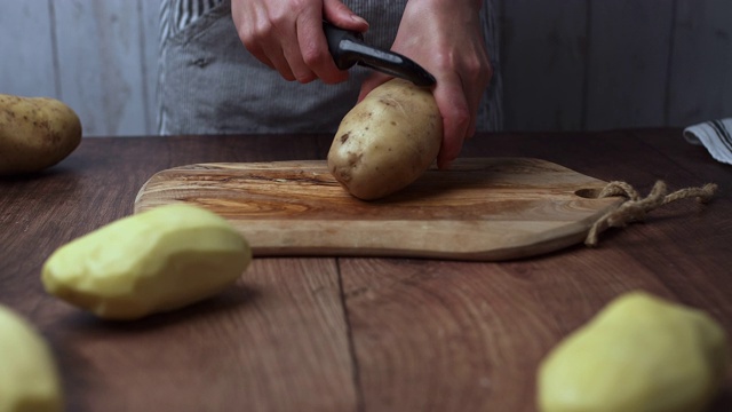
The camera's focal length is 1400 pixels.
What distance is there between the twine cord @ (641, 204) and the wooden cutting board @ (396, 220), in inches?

7.5 in

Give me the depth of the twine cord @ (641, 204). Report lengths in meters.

1.069 m

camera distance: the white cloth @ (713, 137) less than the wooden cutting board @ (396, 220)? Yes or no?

no

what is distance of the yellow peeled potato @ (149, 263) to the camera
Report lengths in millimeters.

865 mm

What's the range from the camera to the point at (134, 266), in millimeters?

860 mm

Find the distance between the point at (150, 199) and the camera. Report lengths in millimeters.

1103 mm

